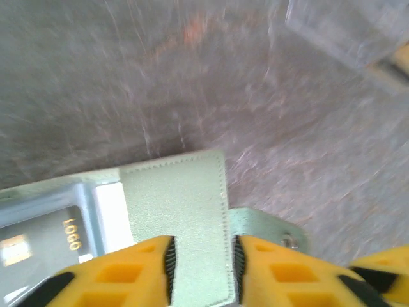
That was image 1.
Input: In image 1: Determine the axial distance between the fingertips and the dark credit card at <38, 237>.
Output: About 1.1 cm
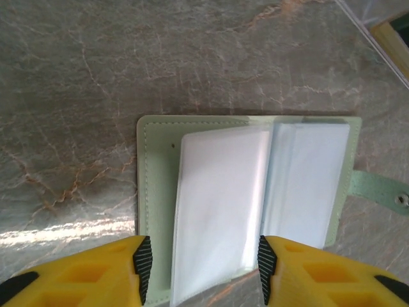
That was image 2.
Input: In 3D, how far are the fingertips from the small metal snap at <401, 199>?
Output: About 16.0 cm
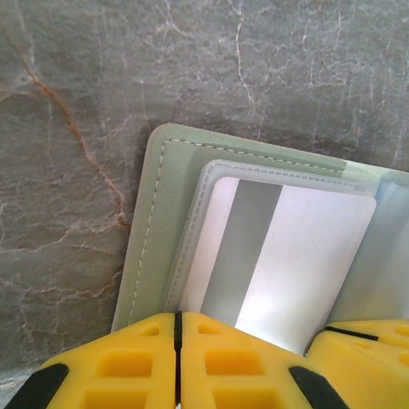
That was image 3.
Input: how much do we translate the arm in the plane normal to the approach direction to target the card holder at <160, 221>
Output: 0.4 cm to the left and 3.2 cm up
